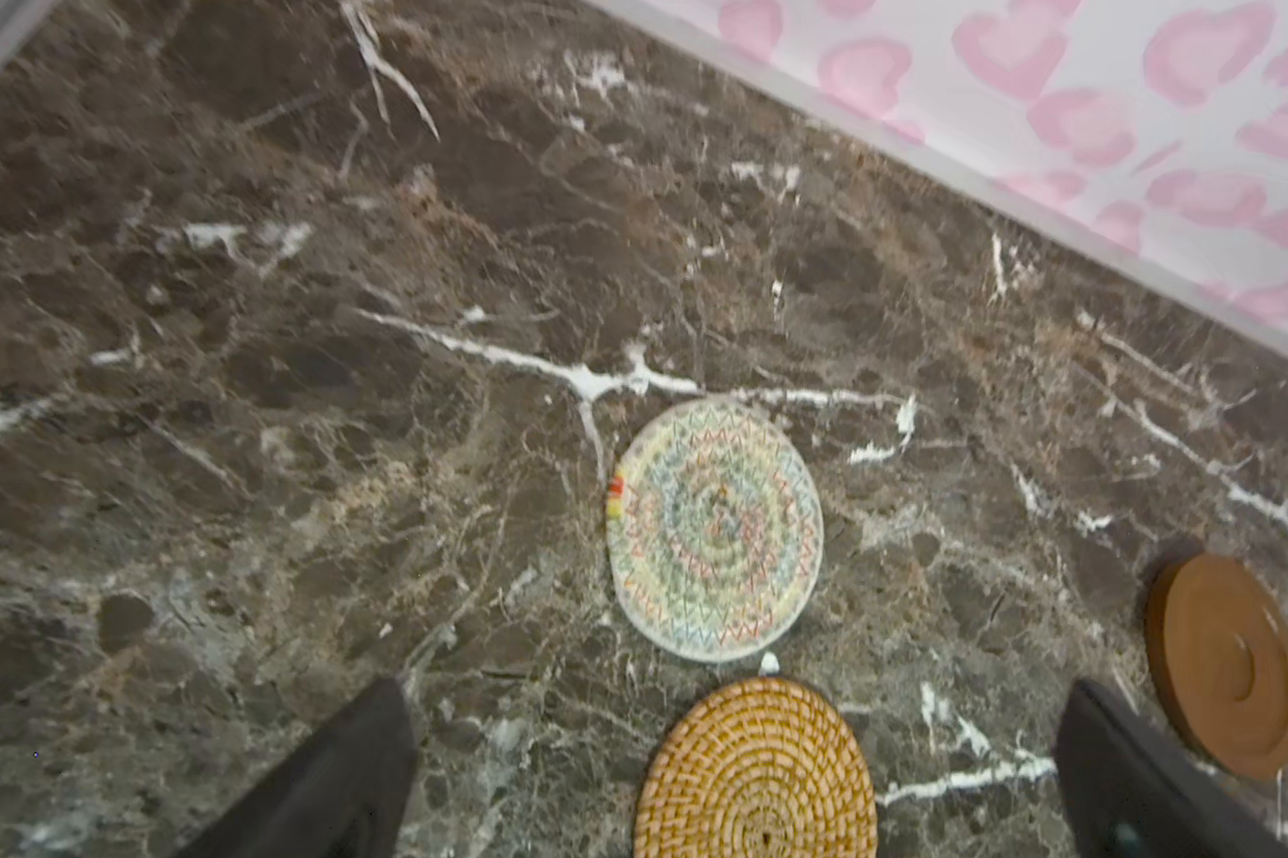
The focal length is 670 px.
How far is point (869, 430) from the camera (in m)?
0.357
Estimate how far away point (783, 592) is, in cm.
30.5
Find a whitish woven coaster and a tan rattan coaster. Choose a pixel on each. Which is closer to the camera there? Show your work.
Whitish woven coaster: at (710, 491), depth ≈ 30.9 cm
Tan rattan coaster: at (757, 795), depth ≈ 27.8 cm
Comparison: 27.8 < 30.9
Answer: tan rattan coaster
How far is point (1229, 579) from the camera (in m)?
0.403
